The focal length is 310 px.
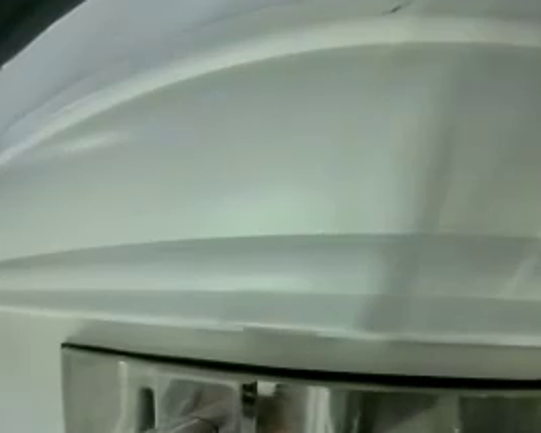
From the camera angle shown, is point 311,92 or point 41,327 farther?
point 41,327

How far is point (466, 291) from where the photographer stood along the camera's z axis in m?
0.083

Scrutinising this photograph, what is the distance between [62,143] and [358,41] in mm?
153

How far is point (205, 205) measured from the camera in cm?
11.9

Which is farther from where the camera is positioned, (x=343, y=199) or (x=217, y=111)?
(x=217, y=111)

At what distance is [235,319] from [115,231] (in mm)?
71

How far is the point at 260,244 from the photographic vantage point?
11.0 cm

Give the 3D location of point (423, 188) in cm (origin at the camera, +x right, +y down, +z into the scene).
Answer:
(4.5, -1.0, 8.8)

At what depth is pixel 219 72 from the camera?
12.2 cm

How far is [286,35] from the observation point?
112 mm

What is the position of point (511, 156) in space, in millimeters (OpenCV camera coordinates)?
(70, -23, 79)

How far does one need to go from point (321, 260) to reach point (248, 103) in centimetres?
6.2

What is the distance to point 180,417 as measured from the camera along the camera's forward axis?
0.411ft

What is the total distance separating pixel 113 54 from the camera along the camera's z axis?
0.199 m

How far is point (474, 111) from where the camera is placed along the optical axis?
8.5 centimetres

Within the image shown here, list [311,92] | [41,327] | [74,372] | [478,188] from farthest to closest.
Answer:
[41,327], [74,372], [311,92], [478,188]

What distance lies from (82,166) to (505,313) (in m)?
0.191

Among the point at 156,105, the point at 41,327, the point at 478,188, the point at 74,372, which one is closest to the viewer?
the point at 478,188

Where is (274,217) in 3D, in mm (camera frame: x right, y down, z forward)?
(1, 0, 107)

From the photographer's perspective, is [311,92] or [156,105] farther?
[156,105]

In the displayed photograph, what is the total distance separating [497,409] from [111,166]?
0.189 m

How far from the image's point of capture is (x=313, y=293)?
102 mm

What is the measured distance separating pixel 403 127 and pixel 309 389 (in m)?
0.101
